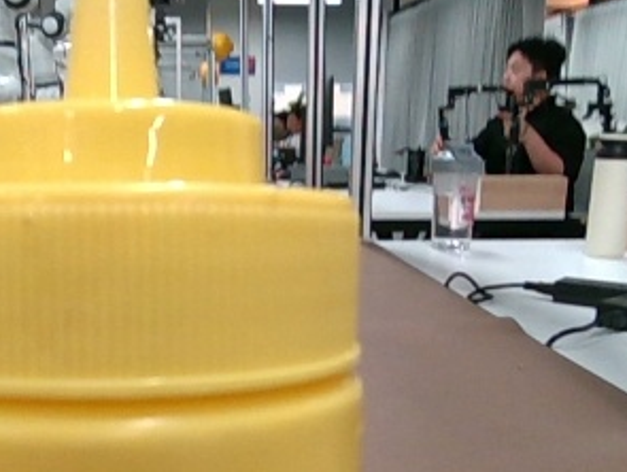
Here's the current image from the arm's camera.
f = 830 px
please estimate depth for the point at column 81, row 45

Depth: 10.0 centimeters.

Looking at this photo, what's the depth of the point at column 54, row 300?

7.5 centimeters, roughly.

I want to know how far the point at column 245, row 190 is from the camera.

That's 8.3 centimeters.

Depth-wise, which is further back, the point at column 179, row 262 or the point at column 472, row 160?

My answer is the point at column 472, row 160.

